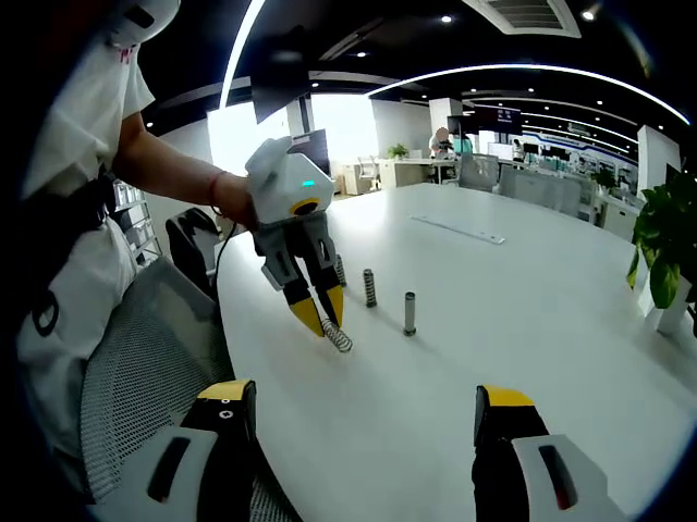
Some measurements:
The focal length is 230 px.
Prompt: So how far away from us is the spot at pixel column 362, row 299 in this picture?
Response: 35.5 cm

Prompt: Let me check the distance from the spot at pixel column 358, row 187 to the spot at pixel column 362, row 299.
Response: 445.1 cm

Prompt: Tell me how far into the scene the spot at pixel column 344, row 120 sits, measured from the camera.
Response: 405.0 cm

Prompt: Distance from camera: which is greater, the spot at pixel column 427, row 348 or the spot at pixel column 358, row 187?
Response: the spot at pixel column 358, row 187

